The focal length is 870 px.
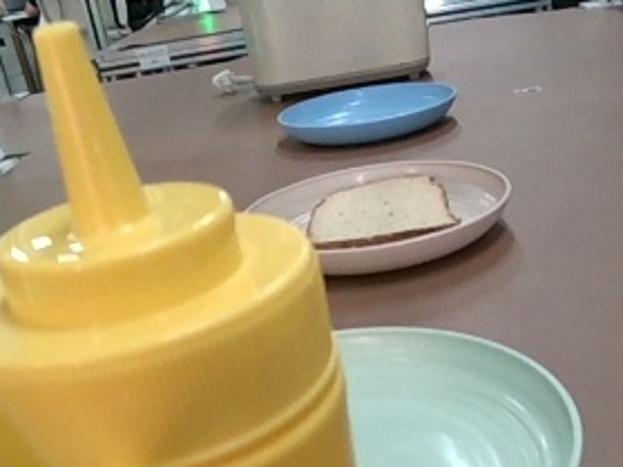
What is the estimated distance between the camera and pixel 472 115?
0.957m

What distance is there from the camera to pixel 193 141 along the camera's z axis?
41.78 inches

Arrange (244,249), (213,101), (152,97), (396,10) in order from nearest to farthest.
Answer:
1. (244,249)
2. (396,10)
3. (213,101)
4. (152,97)

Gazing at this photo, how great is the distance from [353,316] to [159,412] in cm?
40.1

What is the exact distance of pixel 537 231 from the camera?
1.950 ft

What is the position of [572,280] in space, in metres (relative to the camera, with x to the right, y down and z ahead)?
(0.155, 0.028, 0.508)

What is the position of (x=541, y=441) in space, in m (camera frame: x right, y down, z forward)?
(0.093, 0.083, 0.338)

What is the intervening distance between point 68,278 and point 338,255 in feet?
1.446

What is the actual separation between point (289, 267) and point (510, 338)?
1.117ft

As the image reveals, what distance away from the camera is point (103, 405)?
0.377 ft

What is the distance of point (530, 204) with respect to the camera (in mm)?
647

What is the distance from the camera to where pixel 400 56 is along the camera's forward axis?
1.209m

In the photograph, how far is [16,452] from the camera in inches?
4.52

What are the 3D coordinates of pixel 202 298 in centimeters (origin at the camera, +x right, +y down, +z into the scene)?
(-1.5, 0.9, 12.3)

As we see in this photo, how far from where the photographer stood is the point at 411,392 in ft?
1.315

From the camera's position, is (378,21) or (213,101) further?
(213,101)

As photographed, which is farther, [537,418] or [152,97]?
[152,97]

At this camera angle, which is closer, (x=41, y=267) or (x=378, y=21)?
(x=41, y=267)

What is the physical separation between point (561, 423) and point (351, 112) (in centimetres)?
71.2

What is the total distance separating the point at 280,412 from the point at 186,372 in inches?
0.66

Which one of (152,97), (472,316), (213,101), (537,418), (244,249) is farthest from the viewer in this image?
(152,97)

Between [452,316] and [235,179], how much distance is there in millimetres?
420

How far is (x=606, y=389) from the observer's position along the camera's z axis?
38.8 cm
